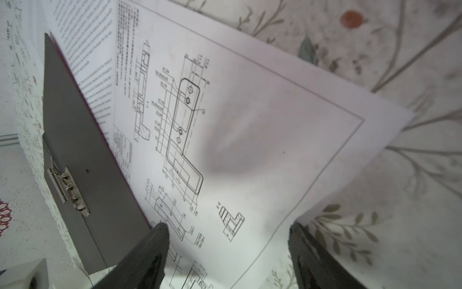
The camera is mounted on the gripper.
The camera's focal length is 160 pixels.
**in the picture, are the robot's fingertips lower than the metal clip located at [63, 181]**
Yes

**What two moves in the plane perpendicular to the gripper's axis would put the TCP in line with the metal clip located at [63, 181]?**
Left by 0.329 m and down by 0.125 m

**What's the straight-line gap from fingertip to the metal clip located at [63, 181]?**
0.403 m

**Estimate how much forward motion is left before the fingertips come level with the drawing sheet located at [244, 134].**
0.029 m

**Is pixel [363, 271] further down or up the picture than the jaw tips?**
Down

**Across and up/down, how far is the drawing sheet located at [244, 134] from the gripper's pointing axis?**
Right by 0.011 m and up by 0.046 m

